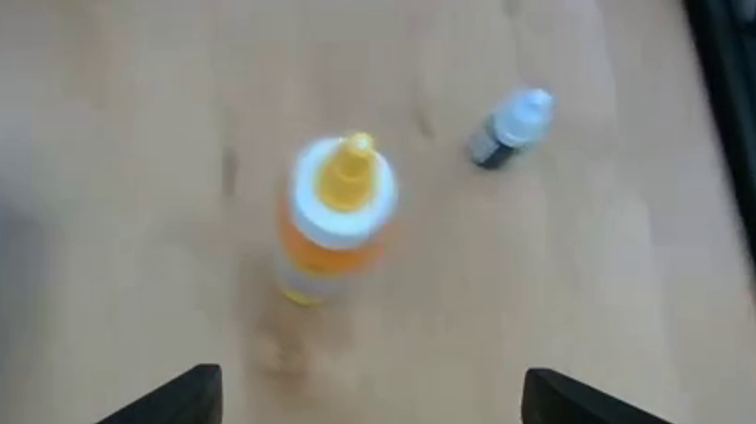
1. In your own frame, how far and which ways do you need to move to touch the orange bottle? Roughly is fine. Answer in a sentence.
Shift 0.01 m to the left, 0.02 m up and 0.05 m forward.
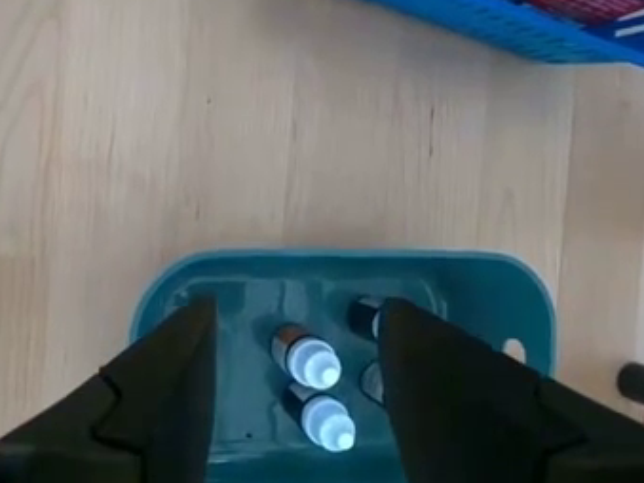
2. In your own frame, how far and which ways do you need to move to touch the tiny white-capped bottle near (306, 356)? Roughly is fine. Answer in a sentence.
Shift 0.01 m to the right, 0.07 m down and 0.10 m forward.
